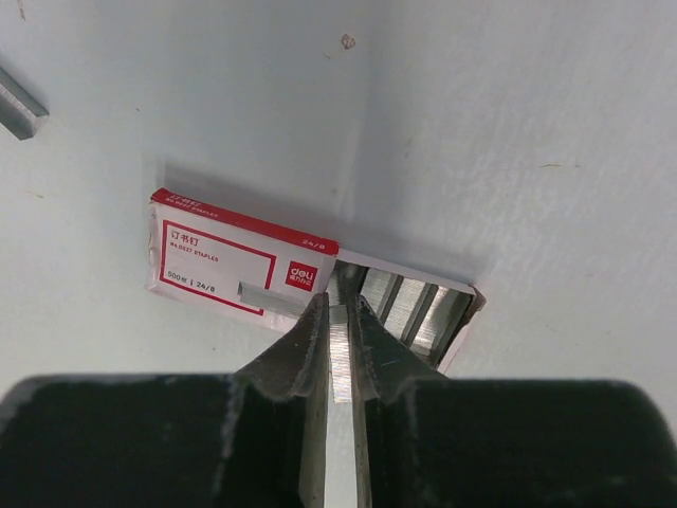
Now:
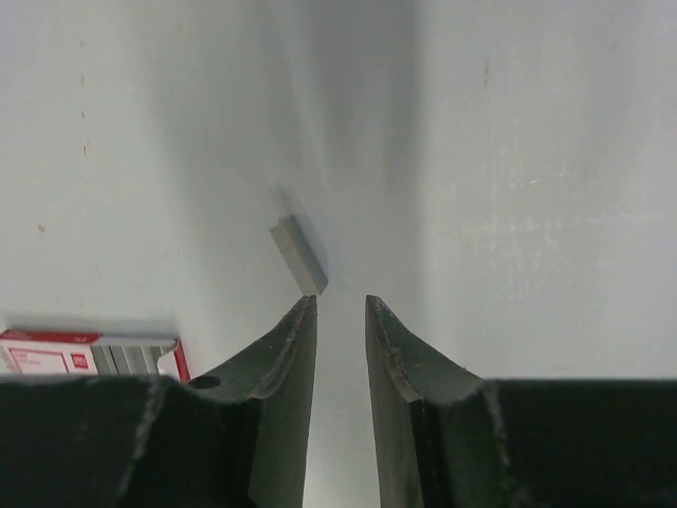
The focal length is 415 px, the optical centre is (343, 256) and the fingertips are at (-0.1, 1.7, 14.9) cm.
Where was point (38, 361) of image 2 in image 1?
[212, 256]
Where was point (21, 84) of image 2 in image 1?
out of view
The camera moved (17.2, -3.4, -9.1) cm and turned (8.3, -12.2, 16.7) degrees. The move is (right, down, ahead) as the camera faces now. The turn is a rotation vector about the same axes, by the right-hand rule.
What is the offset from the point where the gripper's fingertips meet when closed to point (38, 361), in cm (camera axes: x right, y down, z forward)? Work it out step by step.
Match in image 1: (212, 256)
Lens distortion: small
Corrected for the turn = (212, 256) rotated by (-8.3, 12.2, -16.7) degrees = (316, 339)
Shift in x = 316 - 38 = 278 px
Pixels from centre = 316 - 343 = -27 px
Depth = (focal length × move right - pixels from centre × move ahead) / shift = (415 × 17.2 - (-27) × (-9.1)) / 278 = (7138 - 245.7) / 278 = 6892.3 / 278 = 24.8 cm
Right of the camera ≈ -18.5 cm
Down from the camera ≈ 6.3 cm
From the fingertips = (right, down, depth) - fingertips = (-18.5, 6.3, 24.8) - (-0.1, 1.7, 14.9) = (-18.4, 4.6, 9.9) cm
Is that point where the fingertips would close? no
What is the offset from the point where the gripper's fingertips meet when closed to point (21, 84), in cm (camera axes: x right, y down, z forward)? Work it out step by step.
Match in image 1: out of view, so can't triangulate
Estimated depth ≈ 18.9 cm
Right of the camera ≈ -14.9 cm
Down from the camera ≈ -8.0 cm
From the fingertips = (right, down, depth) - fingertips = (-14.9, -8.0, 18.9) - (-0.1, 1.7, 14.9) = (-14.8, -9.7, 4.0) cm
Is that point where the fingertips would close? no
